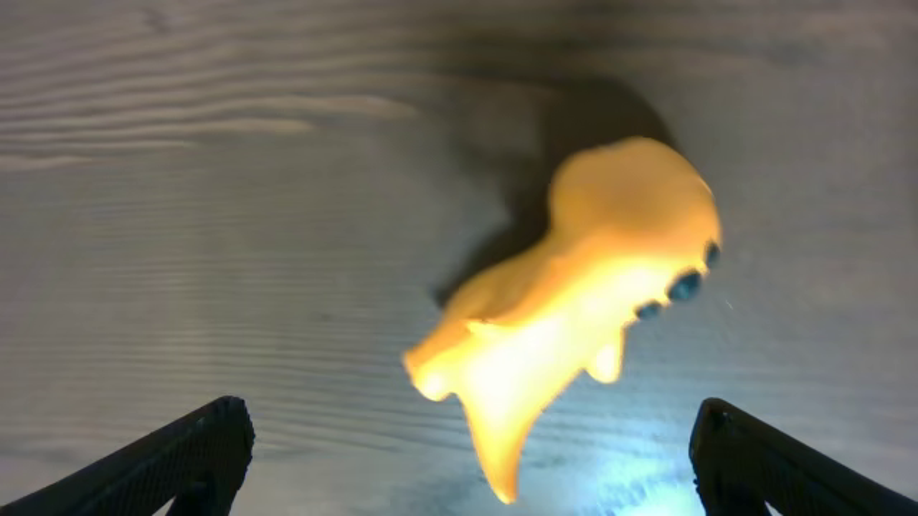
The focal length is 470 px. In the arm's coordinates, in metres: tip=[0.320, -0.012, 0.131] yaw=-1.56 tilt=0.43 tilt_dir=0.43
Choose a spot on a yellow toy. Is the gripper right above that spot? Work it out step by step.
Yellow toy: pixel (540, 314)
Going straight down, the gripper lands at: (497, 339)
Error right in the picture ≈ 0.015 m
Error up in the picture ≈ 0.011 m
Picture right, in the arm's axes = (cos(yaw), sin(yaw)) = (cos(-1.56), sin(-1.56)) = (0.011, -1.000)
Picture up, in the arm's axes = (-sin(yaw), cos(yaw)) = (1.000, 0.011)
Move = error right × picture right + error up × picture up = 0.015 × (0.011, -1.000) + 0.011 × (1.000, 0.011) = (0.011, -0.015) m
Target = tip + move = (0.320, -0.012) + (0.011, -0.015) = (0.331, -0.027) m
Distance to move = √(0.011² + (-0.015)²) = 0.019 m
Lined up (within 0.02 m)? 0.019 < 0.02, so yes
